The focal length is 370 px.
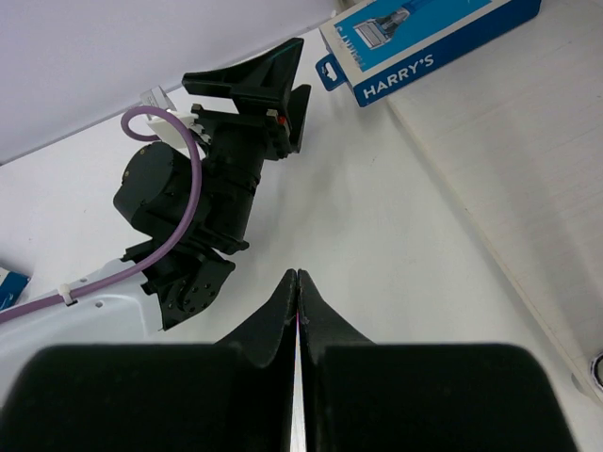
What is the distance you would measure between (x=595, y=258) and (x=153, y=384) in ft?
1.023

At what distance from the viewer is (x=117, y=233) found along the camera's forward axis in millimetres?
563

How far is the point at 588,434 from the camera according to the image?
268mm

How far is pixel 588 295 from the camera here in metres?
0.247

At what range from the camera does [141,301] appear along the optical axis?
0.958ft

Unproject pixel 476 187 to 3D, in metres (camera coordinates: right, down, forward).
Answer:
(0.148, -0.033, 0.307)

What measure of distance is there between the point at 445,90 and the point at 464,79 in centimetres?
2.1

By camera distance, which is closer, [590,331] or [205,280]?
[590,331]

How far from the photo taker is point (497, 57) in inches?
13.79

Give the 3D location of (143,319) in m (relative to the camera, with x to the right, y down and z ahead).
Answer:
(-0.127, 0.075, 0.297)

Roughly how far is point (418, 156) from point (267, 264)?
213 mm

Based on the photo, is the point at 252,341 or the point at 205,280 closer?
the point at 252,341

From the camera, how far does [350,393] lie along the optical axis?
32 mm

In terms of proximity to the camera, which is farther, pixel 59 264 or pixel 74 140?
pixel 74 140

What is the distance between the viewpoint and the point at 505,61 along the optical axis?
1.132ft

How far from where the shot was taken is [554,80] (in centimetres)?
31.9

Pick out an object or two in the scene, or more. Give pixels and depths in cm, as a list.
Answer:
- box (424, 38): 35.1 cm

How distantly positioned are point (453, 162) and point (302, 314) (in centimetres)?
27.6
